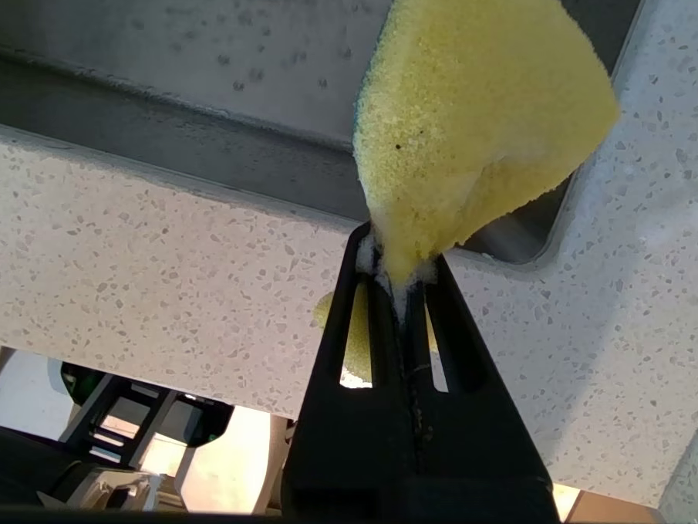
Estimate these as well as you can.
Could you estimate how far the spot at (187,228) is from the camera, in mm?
roughly 224 mm
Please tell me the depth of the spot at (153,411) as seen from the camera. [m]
roughly 0.910 m
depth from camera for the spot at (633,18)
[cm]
roughly 20.5 cm
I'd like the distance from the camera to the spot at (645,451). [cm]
roughly 25.1 cm
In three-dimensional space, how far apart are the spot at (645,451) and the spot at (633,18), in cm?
roughly 20.6 cm
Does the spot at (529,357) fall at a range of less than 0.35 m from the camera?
yes
